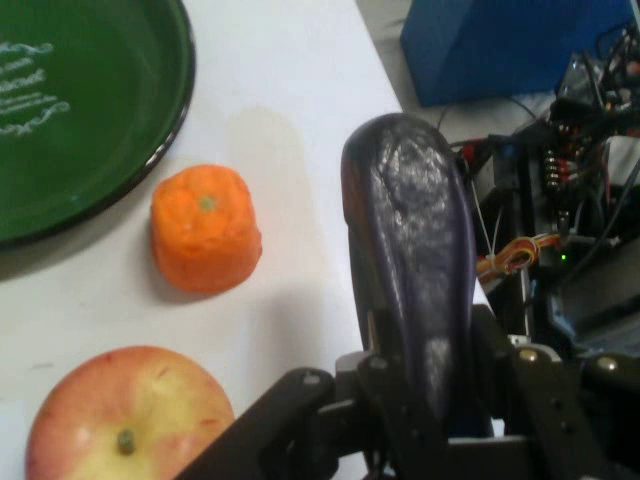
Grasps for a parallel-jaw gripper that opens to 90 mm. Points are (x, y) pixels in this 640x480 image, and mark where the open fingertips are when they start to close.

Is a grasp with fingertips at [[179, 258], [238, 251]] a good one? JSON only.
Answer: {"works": false, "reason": "too_narrow"}

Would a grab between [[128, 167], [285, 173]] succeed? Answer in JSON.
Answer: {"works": false, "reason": "slips"}

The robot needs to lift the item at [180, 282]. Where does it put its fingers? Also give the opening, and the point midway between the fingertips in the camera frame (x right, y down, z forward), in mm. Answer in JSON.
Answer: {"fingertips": [[133, 241], [275, 229]], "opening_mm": 73, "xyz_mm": [-60, -2, 319]}

